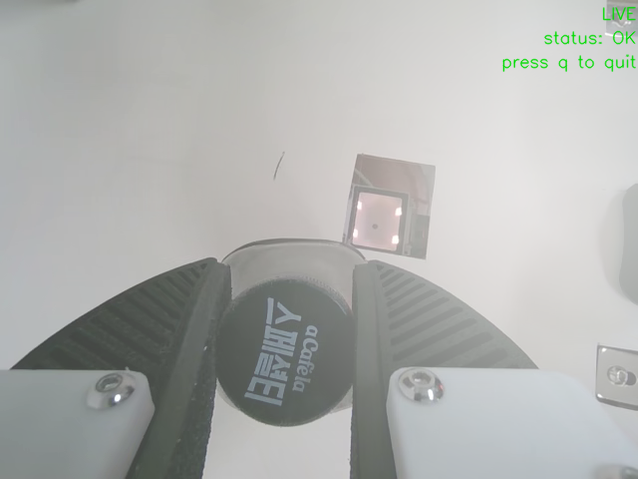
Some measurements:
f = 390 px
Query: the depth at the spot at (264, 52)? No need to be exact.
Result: Around 30 centimetres.
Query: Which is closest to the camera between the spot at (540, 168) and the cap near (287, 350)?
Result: The cap near (287, 350).
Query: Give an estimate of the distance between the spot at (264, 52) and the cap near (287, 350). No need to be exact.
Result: Around 26 centimetres.
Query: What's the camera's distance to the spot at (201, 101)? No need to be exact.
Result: Around 29 centimetres.
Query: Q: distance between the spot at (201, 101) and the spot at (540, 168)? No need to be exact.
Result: Around 26 centimetres.
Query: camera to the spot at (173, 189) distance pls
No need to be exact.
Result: Around 28 centimetres.
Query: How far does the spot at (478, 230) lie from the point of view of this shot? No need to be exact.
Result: Around 28 centimetres.
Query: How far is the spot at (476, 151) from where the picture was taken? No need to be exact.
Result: Around 29 centimetres.
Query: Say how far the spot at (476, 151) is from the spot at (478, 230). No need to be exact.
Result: Around 6 centimetres.
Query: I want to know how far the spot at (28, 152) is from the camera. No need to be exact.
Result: Around 29 centimetres.
